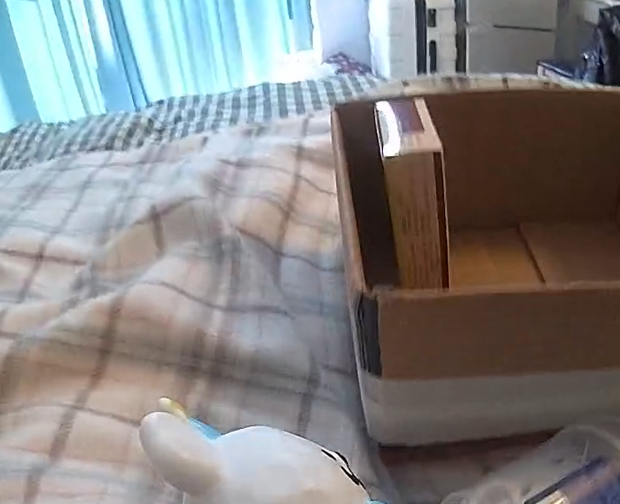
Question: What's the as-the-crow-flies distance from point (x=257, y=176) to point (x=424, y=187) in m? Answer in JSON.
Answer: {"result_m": 0.175}

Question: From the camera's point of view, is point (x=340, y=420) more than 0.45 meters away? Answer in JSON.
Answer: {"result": false}

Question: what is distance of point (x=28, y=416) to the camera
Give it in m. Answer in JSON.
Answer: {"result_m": 0.203}

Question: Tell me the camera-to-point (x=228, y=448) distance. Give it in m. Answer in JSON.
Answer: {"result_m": 0.092}

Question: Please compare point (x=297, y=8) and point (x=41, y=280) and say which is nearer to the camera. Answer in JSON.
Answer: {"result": "point (x=41, y=280)"}

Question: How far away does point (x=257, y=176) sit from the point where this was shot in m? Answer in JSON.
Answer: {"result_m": 0.407}

